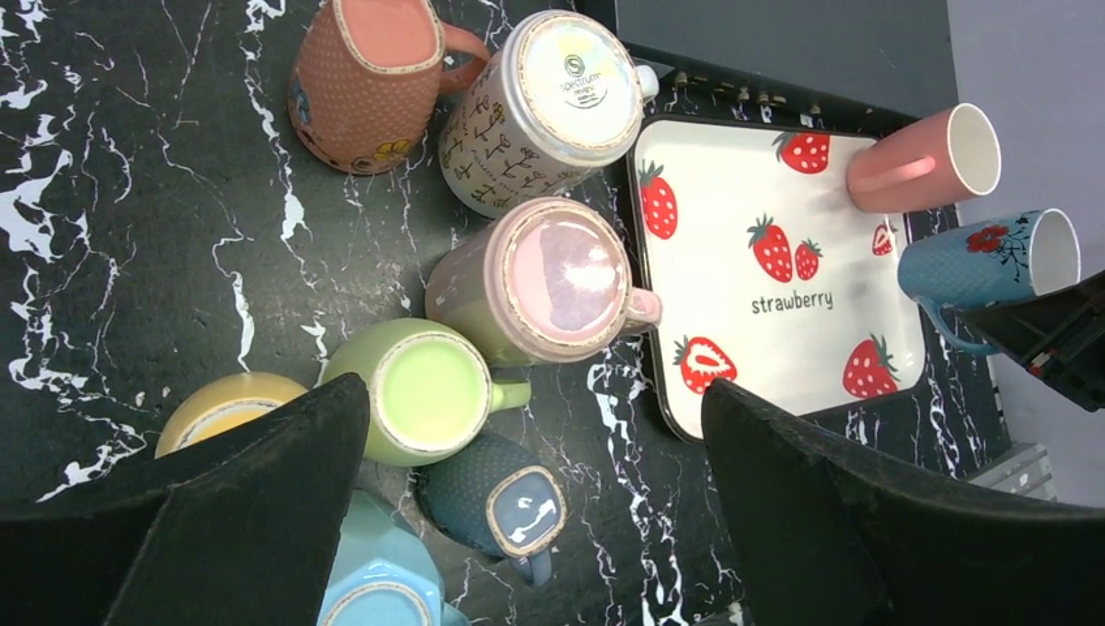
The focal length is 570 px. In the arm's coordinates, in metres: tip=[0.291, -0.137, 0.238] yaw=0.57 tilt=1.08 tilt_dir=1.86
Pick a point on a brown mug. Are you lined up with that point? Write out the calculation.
Brown mug: at (370, 77)
Where the gripper would land if lowered vertically: (415, 389)
Error right in the image ≈ -0.027 m
Error up in the image ≈ 0.145 m
Image right, in the arm's axes = (cos(yaw), sin(yaw)) = (cos(0.57), sin(0.57)) = (0.842, 0.540)
Image up, in the arm's axes = (-sin(yaw), cos(yaw)) = (-0.540, 0.842)
Move = error right × image right + error up × image up = -0.027 × (0.842, 0.540) + 0.145 × (-0.540, 0.842) = (-0.101, 0.108) m
Goal = tip + move = (0.291, -0.137) + (-0.101, 0.108) = (0.190, -0.029) m
Distance to move = √((-0.101)² + 0.108²) = 0.148 m
Lined up (within 0.02 m)? 0.148 ≥ 0.02, so no
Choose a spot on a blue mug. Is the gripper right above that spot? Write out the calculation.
Blue mug: at (1006, 260)
Where the gripper would land if lowered vertically: (415, 389)
Error right in the image ≈ 0.426 m
Error up in the image ≈ 0.098 m
Image right, in the arm's axes = (cos(yaw), sin(yaw)) = (cos(0.57), sin(0.57)) = (0.842, 0.540)
Image up, in the arm's axes = (-sin(yaw), cos(yaw)) = (-0.540, 0.842)
Move = error right × image right + error up × image up = 0.426 × (0.842, 0.540) + 0.098 × (-0.540, 0.842) = (0.306, 0.313) m
Goal = tip + move = (0.291, -0.137) + (0.306, 0.313) = (0.597, 0.176) m
Distance to move = √(0.306² + 0.313²) = 0.438 m
Lined up (within 0.02 m)? 0.438 ≥ 0.02, so no
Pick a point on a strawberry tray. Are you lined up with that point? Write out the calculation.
Strawberry tray: at (753, 227)
Where the gripper would land if lowered vertically: (415, 389)
Error right in the image ≈ 0.322 m
Error up in the image ≈ 0.146 m
Image right, in the arm's axes = (cos(yaw), sin(yaw)) = (cos(0.57), sin(0.57)) = (0.842, 0.540)
Image up, in the arm's axes = (-sin(yaw), cos(yaw)) = (-0.540, 0.842)
Move = error right × image right + error up × image up = 0.322 × (0.842, 0.540) + 0.146 × (-0.540, 0.842) = (0.192, 0.297) m
Goal = tip + move = (0.291, -0.137) + (0.192, 0.297) = (0.483, 0.160) m
Distance to move = √(0.192² + 0.297²) = 0.354 m
Lined up (within 0.02 m)? 0.354 ≥ 0.02, so no
